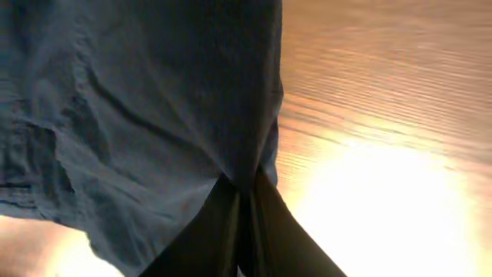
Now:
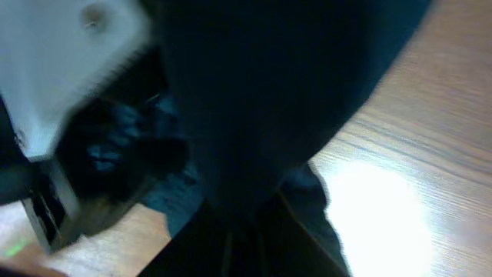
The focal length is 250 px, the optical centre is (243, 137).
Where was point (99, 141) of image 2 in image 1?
moved
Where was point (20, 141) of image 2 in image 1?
out of view
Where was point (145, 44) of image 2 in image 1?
moved
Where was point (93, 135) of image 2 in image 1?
moved
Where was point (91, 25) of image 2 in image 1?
out of view
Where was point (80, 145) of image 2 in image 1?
out of view
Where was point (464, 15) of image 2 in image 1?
out of view
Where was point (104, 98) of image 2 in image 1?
moved
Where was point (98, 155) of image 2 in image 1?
moved
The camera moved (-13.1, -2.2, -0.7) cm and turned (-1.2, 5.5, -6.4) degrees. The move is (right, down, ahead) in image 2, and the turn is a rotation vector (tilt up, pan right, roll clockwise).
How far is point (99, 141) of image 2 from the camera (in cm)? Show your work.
Match in image 1: it moved, so can't triangulate
Estimated depth ≈ 11.8 cm
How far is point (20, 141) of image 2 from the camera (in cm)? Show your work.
Match in image 1: out of view, so can't triangulate
Estimated depth ≈ 9.7 cm
